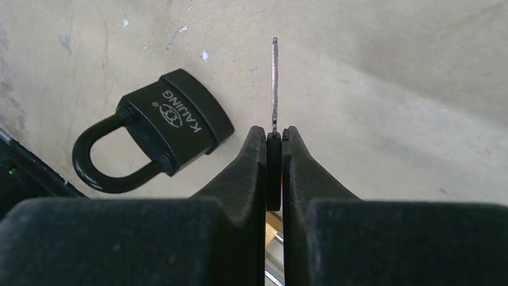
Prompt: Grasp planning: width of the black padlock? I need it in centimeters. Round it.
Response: about 5 cm

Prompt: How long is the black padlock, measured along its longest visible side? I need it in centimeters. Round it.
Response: about 9 cm

